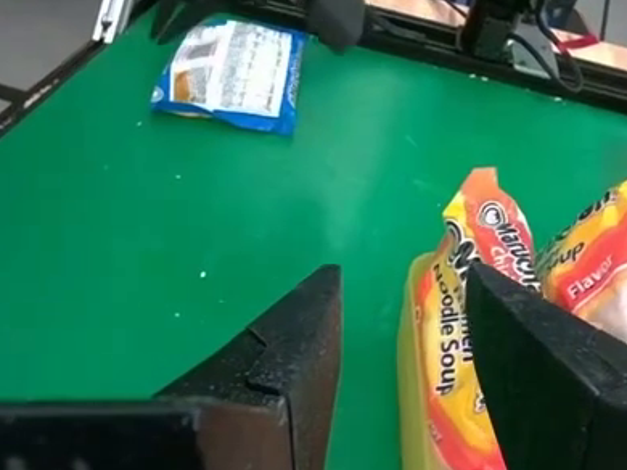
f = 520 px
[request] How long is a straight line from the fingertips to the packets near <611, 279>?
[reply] Approximately 11.5 cm
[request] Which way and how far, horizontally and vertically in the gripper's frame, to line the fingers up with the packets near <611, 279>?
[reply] 7.9 cm to the right / 3.8 cm down
